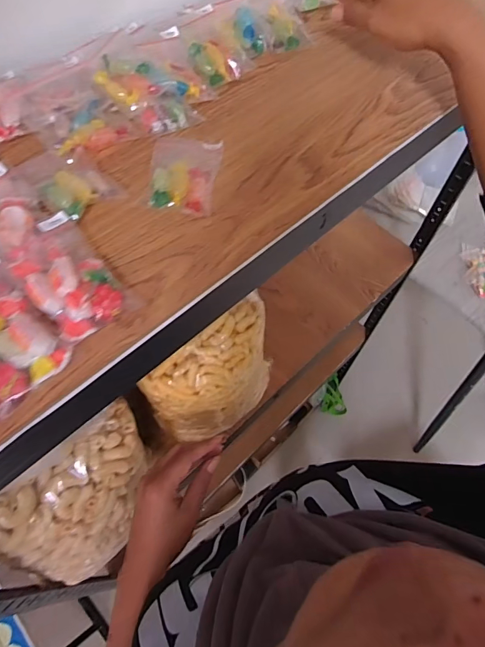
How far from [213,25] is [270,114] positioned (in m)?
0.12

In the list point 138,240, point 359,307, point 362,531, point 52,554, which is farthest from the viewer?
point 359,307

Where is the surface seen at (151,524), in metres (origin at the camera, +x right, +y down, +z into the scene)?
(-0.086, 0.190, 0.385)

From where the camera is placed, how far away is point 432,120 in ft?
1.27

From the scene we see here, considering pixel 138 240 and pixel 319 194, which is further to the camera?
pixel 319 194

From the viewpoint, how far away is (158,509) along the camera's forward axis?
38.8 centimetres

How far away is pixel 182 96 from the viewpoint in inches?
14.77

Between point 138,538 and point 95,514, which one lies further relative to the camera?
point 95,514

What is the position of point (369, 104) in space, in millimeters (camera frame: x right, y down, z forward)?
(122, -211, 391)

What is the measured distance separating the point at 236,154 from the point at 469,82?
0.662ft

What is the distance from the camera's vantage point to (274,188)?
1.084ft

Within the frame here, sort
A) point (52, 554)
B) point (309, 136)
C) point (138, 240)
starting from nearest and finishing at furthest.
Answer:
point (138, 240) → point (309, 136) → point (52, 554)

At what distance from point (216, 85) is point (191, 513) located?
0.42m

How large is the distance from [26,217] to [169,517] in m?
0.29

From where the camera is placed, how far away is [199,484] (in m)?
0.42

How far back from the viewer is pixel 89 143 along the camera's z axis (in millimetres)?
337

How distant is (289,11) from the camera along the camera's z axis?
43.8 cm

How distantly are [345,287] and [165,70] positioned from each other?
1.828ft

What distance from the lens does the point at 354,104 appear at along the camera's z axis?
39.2 cm

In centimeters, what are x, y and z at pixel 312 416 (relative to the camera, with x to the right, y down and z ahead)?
(26.9, 35.3, 155.8)

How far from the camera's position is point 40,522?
1.296ft

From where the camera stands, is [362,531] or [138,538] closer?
[362,531]

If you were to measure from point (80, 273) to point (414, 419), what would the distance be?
149.7cm
